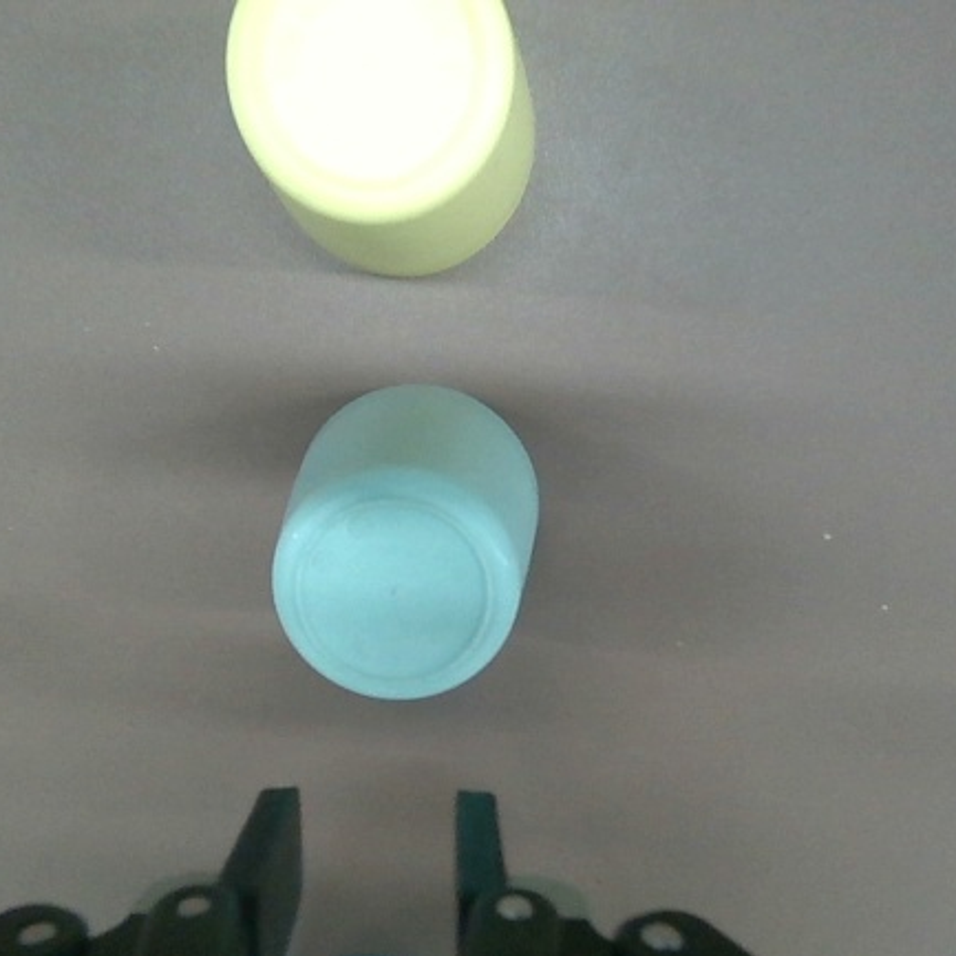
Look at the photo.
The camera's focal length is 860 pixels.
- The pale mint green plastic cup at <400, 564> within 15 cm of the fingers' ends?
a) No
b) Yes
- b
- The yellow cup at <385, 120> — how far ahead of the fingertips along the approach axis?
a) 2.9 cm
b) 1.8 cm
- b
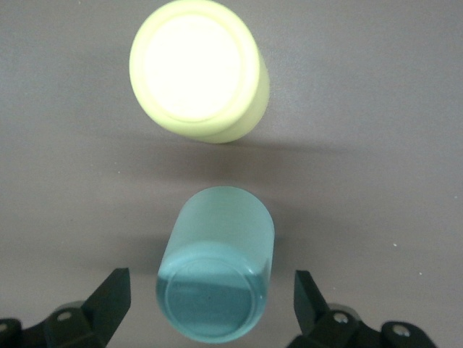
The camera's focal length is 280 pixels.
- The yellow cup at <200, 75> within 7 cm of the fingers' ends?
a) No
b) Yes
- a
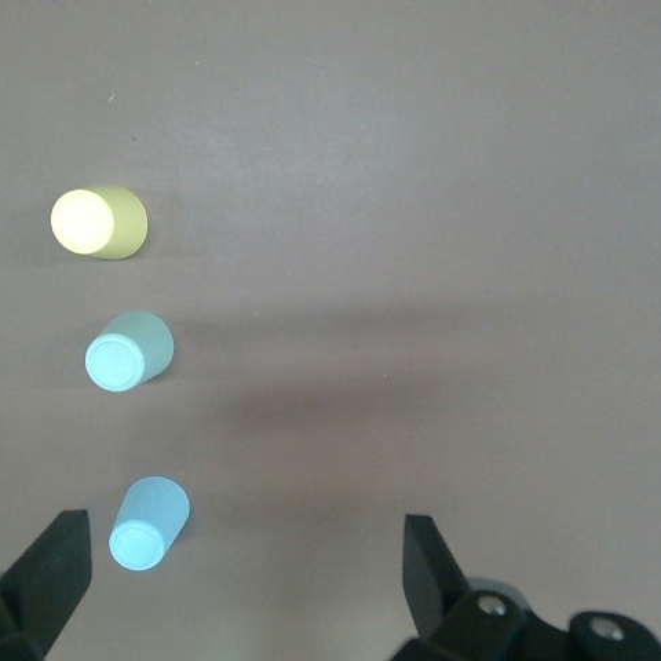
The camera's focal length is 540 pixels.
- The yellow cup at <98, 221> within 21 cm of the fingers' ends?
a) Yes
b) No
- b
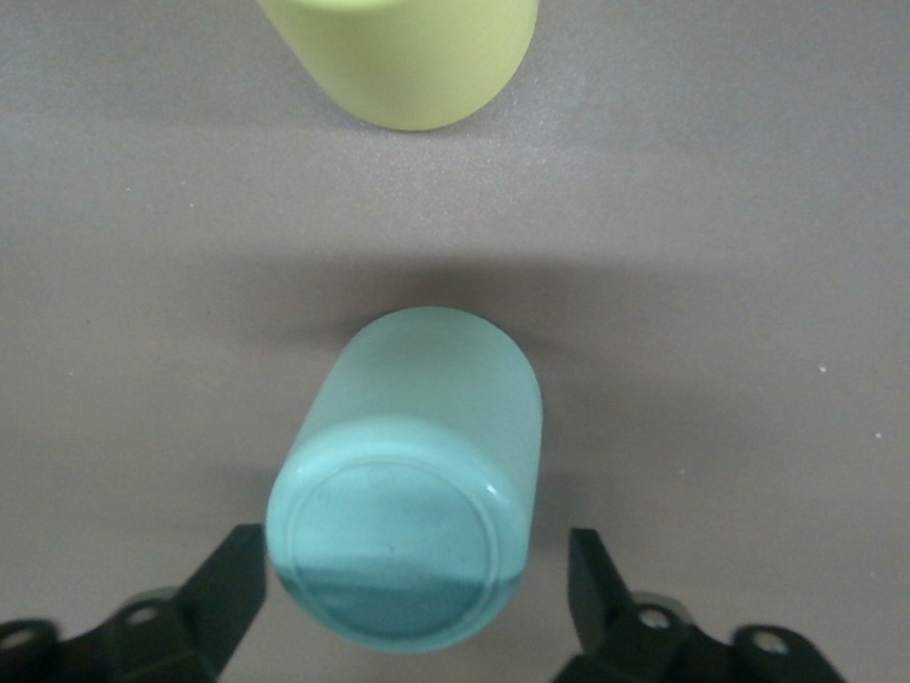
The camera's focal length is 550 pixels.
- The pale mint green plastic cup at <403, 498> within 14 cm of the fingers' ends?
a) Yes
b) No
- a
